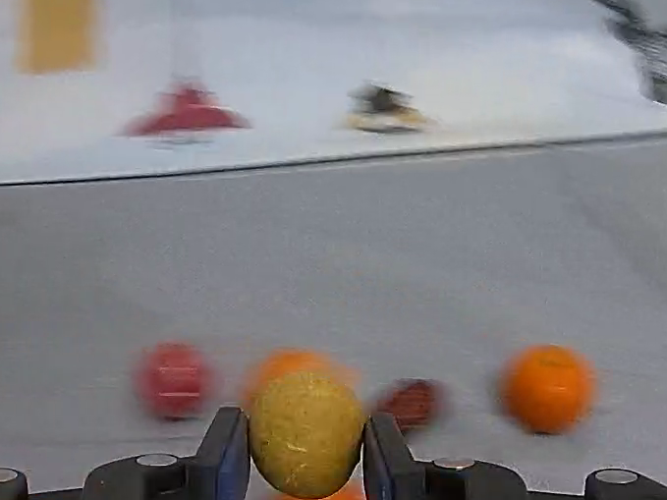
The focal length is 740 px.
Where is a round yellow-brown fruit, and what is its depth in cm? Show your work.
Location: (305, 420)
Edge pixels: (307, 370), (307, 498)
Size in the image = 498 - 370 = 128 px
Real size ~ 2.5 cm
Depth = focal length * real size / size in the image = 740 * 2.5 / 128 = 14.5 cm
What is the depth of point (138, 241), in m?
0.396
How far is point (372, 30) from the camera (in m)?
0.517
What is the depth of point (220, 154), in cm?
46.6
